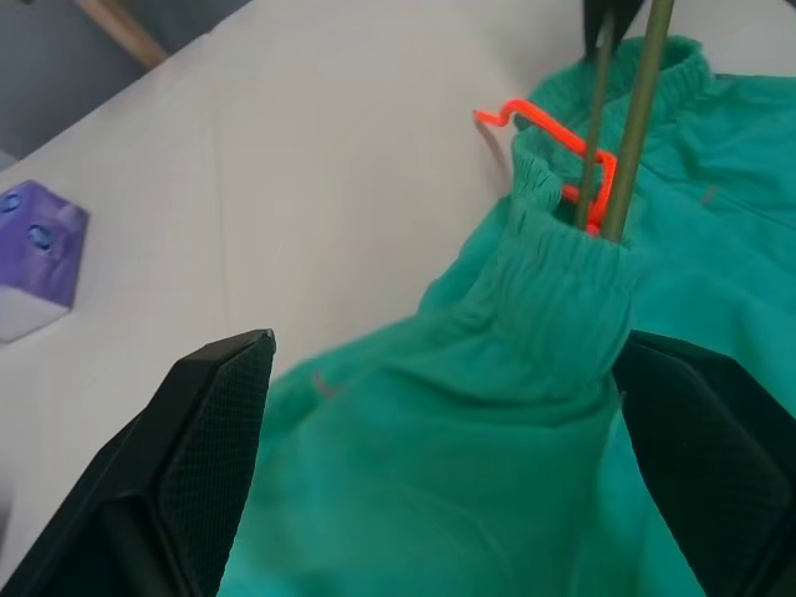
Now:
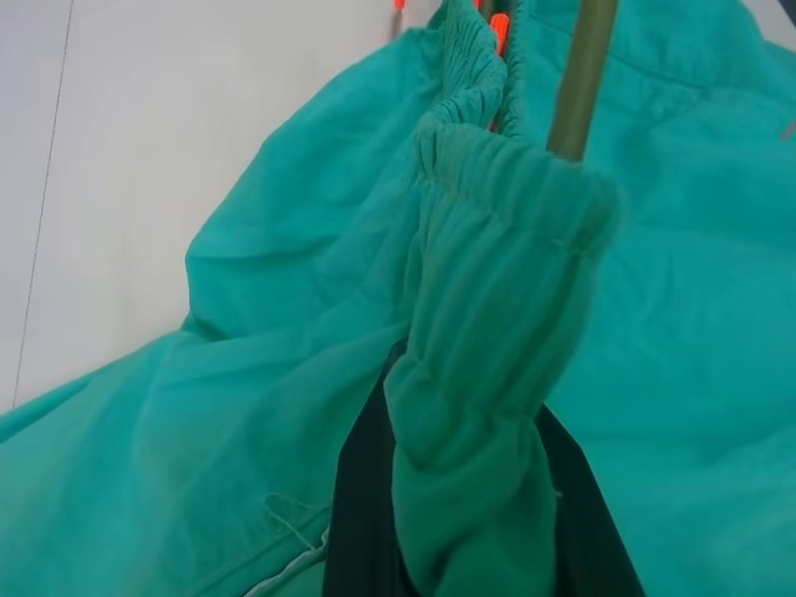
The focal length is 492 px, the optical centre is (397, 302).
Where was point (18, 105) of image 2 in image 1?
[196, 303]
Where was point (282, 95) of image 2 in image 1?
[408, 260]
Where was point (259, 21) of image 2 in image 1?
[373, 195]
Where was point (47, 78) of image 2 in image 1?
[215, 277]
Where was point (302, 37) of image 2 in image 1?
[413, 203]
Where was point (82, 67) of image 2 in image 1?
[239, 262]
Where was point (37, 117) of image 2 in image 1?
[213, 312]
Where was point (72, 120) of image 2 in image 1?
[239, 310]
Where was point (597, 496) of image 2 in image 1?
on the gripper
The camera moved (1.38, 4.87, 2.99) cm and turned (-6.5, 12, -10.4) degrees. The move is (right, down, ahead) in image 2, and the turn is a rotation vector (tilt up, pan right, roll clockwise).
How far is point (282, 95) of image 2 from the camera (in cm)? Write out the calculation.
Same point in image 1: (408, 260)
Lens distortion: small
Without the rotation = (408, 260) rotated by (6.5, -12, 10.4) degrees = (317, 195)
Parallax in y = 195 - 95 = 100 px
Pixels from centre = 195 - 302 = -107 px
Depth = (focal length · move down - pixels from centre · move ahead) / parallax = (492 · 4.87 - (-107) · 2.99) / 100 = (2396.04 - (-319.93)) / 100 = 2715.97 / 100 = 27.2 cm
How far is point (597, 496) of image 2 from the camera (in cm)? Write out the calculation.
Same point in image 1: it moves with the camera, so can't triangulate
Depth ≈ 6.3 cm
